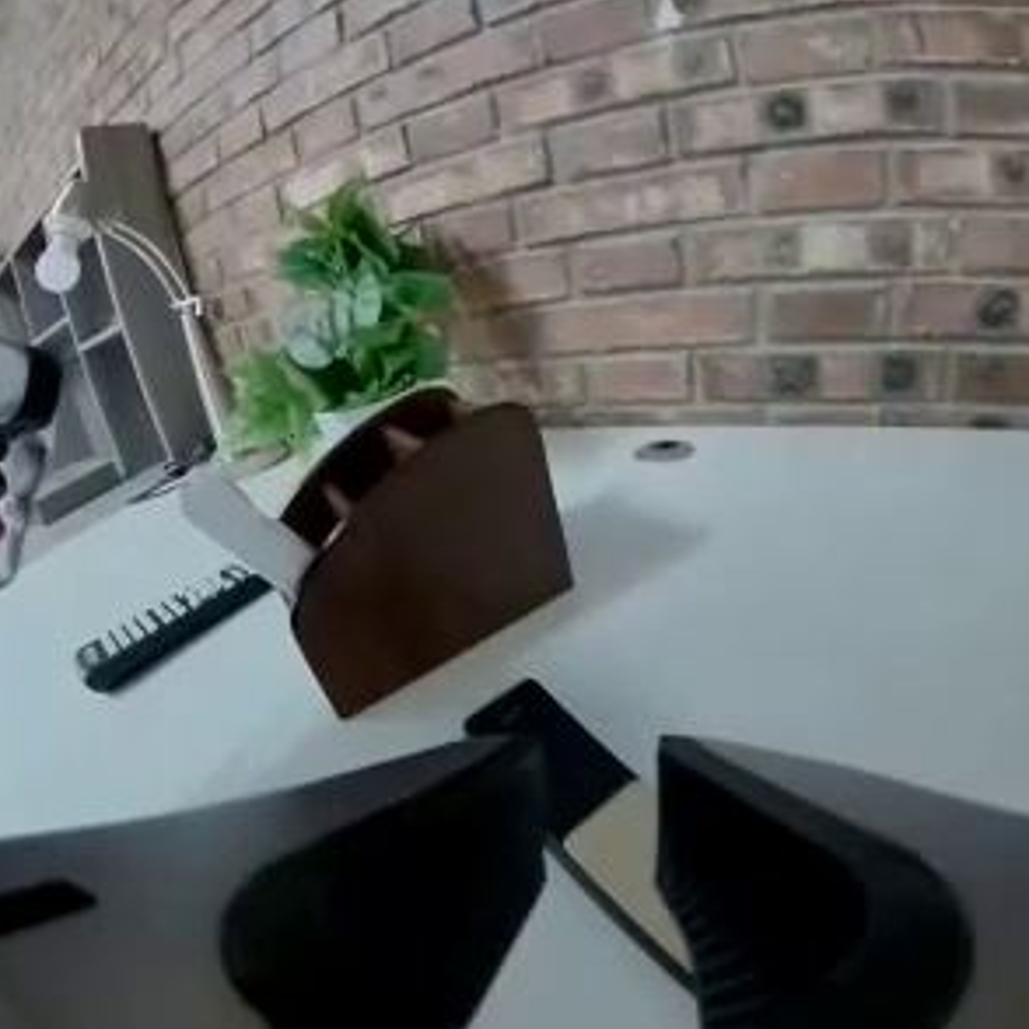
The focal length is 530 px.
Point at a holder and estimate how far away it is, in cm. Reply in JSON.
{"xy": [432, 519], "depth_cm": 25.2}
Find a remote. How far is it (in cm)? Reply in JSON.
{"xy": [183, 617], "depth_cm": 31.5}
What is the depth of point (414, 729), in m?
0.24
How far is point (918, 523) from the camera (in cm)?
33.2
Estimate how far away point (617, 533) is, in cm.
37.9
